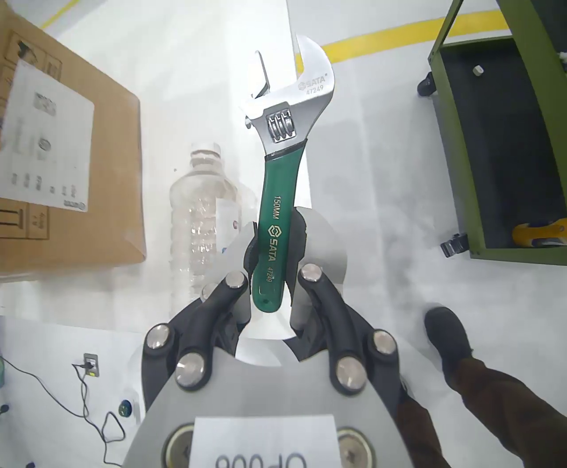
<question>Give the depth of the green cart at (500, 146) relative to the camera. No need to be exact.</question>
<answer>58 centimetres</answer>
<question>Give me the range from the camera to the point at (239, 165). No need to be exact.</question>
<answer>25 centimetres</answer>
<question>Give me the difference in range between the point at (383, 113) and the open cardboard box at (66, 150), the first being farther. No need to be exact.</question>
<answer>57 centimetres</answer>
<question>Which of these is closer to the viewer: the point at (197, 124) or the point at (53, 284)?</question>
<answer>The point at (197, 124)</answer>
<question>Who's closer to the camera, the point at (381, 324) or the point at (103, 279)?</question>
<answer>The point at (103, 279)</answer>
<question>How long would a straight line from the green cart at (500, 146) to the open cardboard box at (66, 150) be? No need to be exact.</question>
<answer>97 centimetres</answer>
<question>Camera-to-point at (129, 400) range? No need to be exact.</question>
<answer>58 centimetres</answer>
